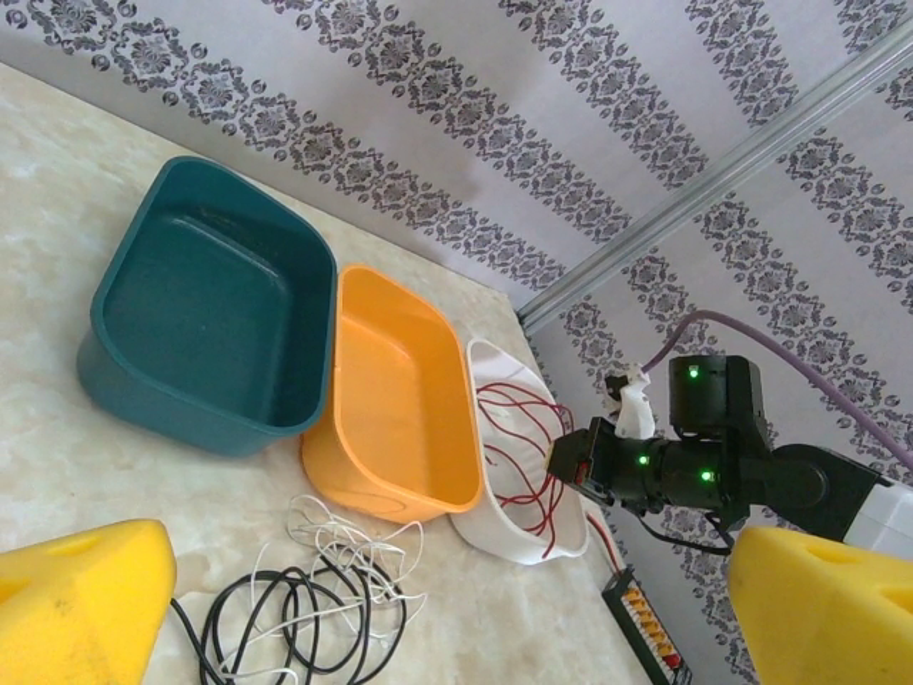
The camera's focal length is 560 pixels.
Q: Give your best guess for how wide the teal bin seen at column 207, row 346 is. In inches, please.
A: approximately 6.4 inches
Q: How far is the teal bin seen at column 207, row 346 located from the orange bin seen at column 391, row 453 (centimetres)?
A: approximately 19.2 centimetres
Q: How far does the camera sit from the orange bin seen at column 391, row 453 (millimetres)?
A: approximately 532 millimetres
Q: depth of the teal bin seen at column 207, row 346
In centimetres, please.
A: approximately 44.6 centimetres
